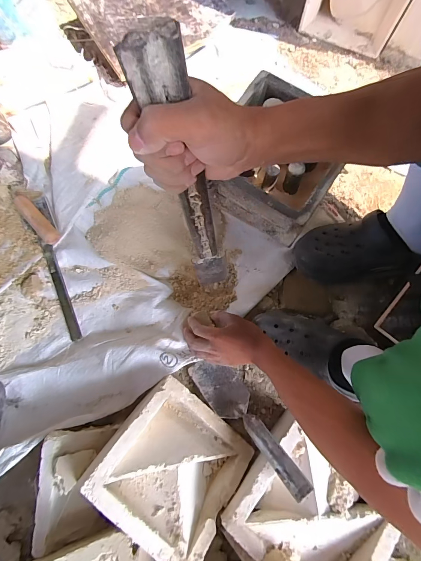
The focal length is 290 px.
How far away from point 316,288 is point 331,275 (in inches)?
2.02

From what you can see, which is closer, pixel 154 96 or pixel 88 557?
pixel 154 96

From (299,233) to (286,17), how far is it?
568 millimetres

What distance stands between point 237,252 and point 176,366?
0.872 feet

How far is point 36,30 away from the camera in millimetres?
656

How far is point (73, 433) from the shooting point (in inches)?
19.51

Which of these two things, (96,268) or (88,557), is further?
(96,268)

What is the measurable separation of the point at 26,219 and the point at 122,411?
1.421ft

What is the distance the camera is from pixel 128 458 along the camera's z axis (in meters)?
0.432

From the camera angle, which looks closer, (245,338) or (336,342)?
(336,342)

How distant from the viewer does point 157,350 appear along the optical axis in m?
0.530

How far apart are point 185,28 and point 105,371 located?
75.9 cm

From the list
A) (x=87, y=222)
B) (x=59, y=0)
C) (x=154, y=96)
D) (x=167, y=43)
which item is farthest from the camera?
(x=59, y=0)

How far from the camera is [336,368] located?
44.5 cm

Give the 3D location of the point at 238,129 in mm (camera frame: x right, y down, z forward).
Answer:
(19, -106, 205)

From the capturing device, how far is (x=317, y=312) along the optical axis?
0.579 metres

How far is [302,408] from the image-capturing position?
0.336 m

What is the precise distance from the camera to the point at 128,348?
21.32 inches

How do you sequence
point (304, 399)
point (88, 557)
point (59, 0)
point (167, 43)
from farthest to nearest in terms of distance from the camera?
1. point (59, 0)
2. point (88, 557)
3. point (304, 399)
4. point (167, 43)

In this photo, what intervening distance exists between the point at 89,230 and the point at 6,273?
18.7 centimetres

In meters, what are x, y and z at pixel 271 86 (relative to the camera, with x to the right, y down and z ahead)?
(0.118, -0.376, 0.566)

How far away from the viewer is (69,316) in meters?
0.593

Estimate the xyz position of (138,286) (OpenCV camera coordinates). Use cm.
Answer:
(-14.9, 1.3, 60.2)
